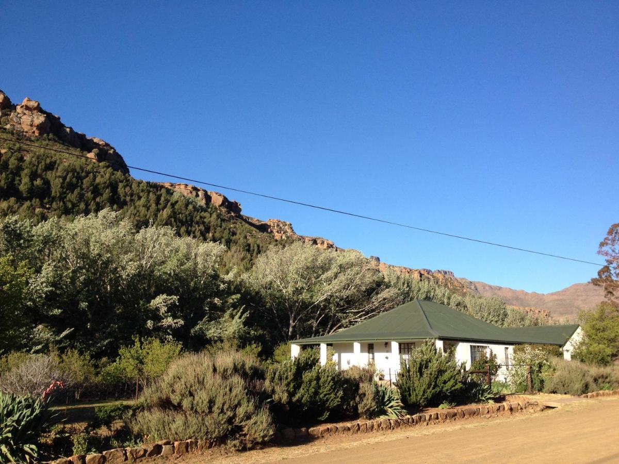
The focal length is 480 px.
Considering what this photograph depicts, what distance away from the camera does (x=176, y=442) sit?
25.9 feet

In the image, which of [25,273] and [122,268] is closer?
[25,273]

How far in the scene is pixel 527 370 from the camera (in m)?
19.8

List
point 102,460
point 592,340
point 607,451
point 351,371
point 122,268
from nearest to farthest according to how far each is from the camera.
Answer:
point 102,460, point 607,451, point 351,371, point 122,268, point 592,340

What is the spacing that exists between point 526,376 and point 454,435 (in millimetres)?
11239

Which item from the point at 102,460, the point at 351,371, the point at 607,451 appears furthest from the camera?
the point at 351,371

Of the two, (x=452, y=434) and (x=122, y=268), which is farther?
(x=122, y=268)

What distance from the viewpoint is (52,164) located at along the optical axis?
50.5 metres

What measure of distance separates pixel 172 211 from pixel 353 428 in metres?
45.8

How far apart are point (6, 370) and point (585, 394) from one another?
1949 centimetres

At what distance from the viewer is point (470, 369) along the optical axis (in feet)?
69.8

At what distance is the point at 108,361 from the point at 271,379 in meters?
13.1

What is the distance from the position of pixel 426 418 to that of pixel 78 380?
10511mm

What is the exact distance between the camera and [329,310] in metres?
36.0

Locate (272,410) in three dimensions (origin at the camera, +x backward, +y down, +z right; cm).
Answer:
(-1004, 373, -78)

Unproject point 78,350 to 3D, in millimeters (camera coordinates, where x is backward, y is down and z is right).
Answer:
(-21266, 5256, -10205)

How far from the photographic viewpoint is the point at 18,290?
16203 mm

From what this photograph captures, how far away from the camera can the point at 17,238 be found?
22094 mm

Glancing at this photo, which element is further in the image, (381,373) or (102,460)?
(381,373)

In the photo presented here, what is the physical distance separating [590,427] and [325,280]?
2469cm

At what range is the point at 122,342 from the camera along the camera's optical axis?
22656 millimetres

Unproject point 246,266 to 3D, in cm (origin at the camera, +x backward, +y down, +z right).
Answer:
(-4128, 299, -538)

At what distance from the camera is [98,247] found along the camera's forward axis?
78.0ft
